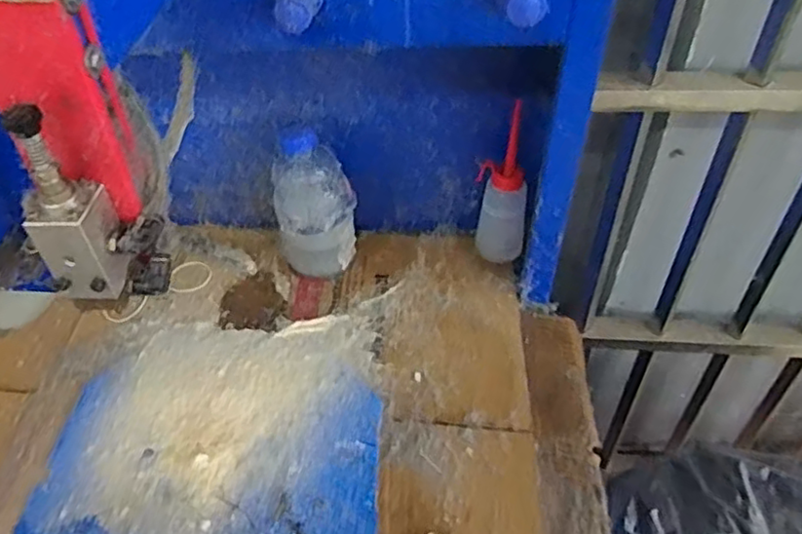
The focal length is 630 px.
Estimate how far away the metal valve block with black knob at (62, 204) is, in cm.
35.0
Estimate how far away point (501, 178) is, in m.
0.654
